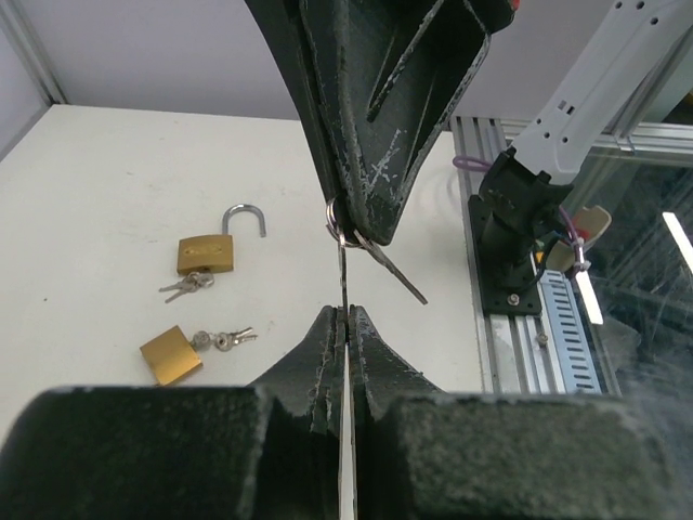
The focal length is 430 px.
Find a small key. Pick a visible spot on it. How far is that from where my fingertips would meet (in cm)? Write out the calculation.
Where the fingertips would meet: pixel (347, 315), depth ≈ 14.9 cm
Small key: pixel (224, 341), depth ≈ 46.9 cm
Forward = object depth - fingertip depth = 46.9 - 14.9 = 32.0 cm
Right of the fingertips ≈ -13.5 cm
Down from the fingertips ≈ 6.8 cm
Distance = √(forward² + right² + down²) = √(32.0² + (-13.5)² + 6.8²) = 35.4 cm
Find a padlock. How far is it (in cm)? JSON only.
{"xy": [171, 358], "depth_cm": 44.2}
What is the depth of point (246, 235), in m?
0.567
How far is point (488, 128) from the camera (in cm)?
74.0
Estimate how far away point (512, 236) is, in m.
0.496
